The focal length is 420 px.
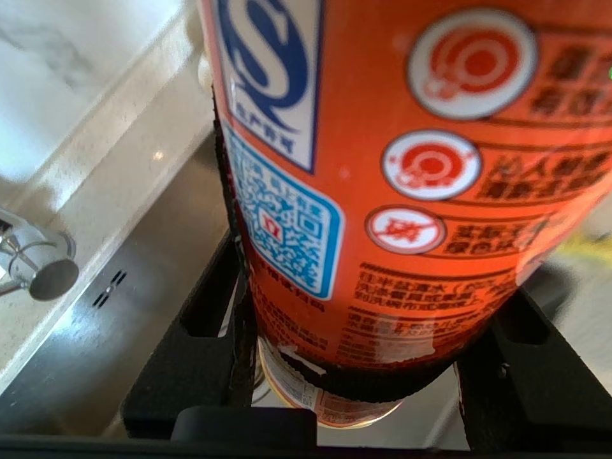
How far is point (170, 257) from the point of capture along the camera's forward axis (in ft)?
1.781

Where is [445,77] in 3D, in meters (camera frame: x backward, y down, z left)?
(-0.042, -0.016, -0.014)

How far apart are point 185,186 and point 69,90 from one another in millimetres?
158

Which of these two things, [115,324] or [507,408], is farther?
[115,324]

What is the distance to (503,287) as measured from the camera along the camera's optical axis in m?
0.070

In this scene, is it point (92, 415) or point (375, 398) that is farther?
point (92, 415)

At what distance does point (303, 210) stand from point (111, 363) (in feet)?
1.863

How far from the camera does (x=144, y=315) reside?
0.549 meters

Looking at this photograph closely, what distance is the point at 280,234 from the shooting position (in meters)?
0.067

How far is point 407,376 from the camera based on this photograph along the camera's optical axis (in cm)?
9.0

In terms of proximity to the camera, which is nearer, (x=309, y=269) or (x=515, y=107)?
(x=515, y=107)

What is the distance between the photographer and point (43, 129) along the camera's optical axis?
446mm

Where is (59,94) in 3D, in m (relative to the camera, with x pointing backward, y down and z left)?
(-0.445, -0.144, 0.263)

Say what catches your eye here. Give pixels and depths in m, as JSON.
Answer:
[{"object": "orange bottle", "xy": [412, 159], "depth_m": 0.049}]

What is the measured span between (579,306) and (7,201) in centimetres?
56.9

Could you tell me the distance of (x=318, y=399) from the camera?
0.106 meters

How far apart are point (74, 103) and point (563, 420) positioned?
0.523 metres

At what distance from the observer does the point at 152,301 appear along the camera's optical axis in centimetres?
54.9
